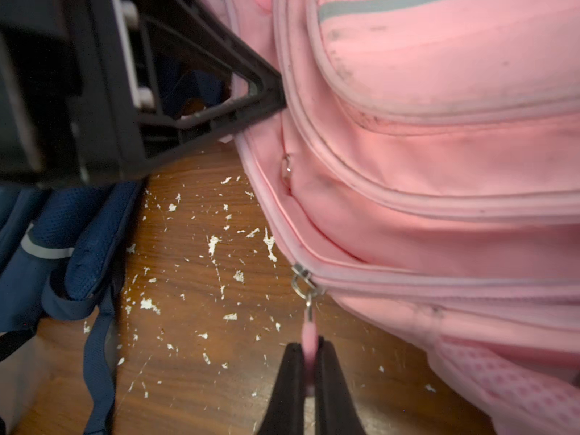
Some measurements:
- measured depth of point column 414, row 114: 91 millimetres
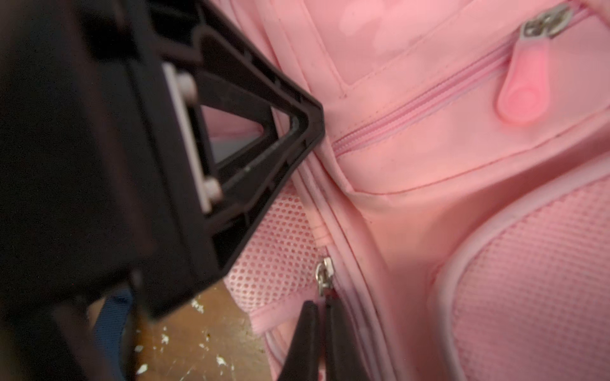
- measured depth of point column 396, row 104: 96 millimetres
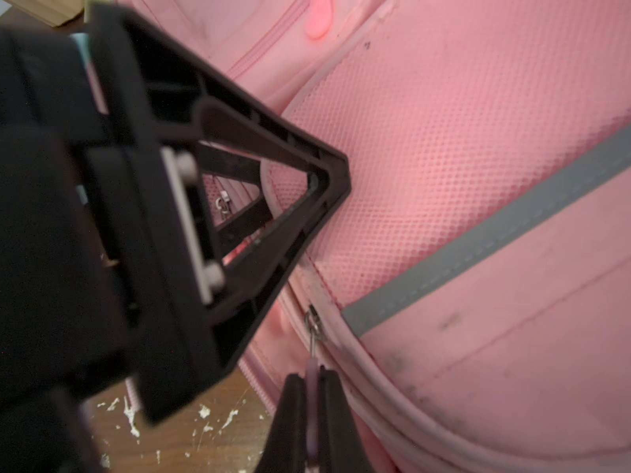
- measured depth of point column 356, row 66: 132 millimetres
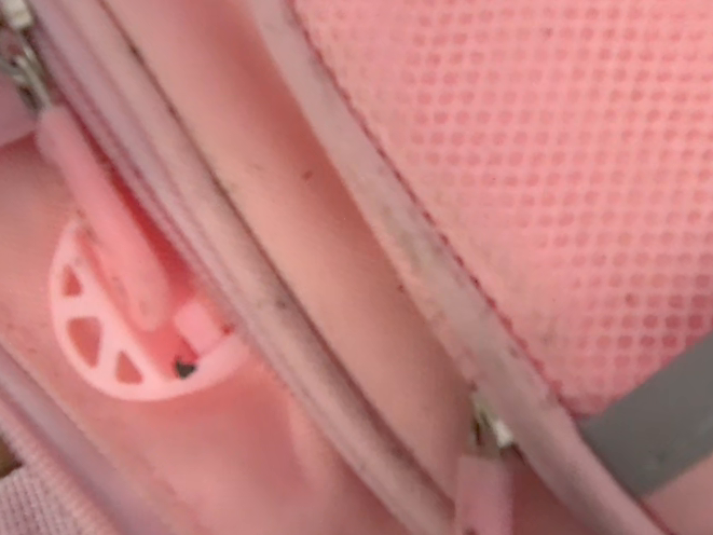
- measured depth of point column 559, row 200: 87 millimetres
